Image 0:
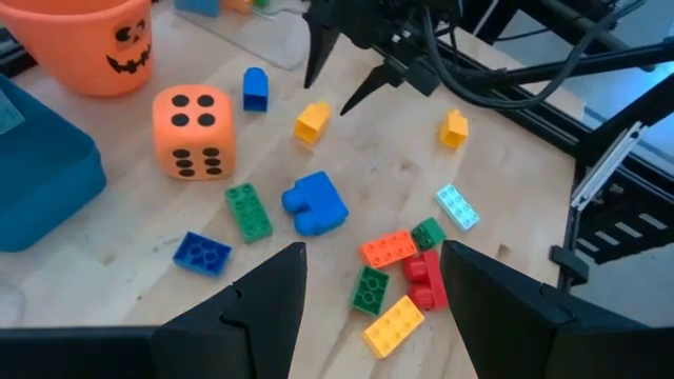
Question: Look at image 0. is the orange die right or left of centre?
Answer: left

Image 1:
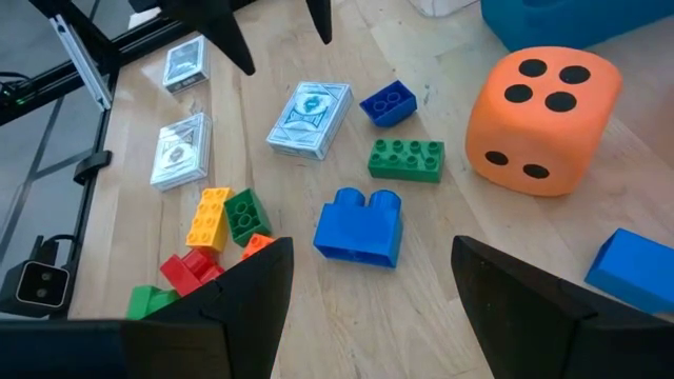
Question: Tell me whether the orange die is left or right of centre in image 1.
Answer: right

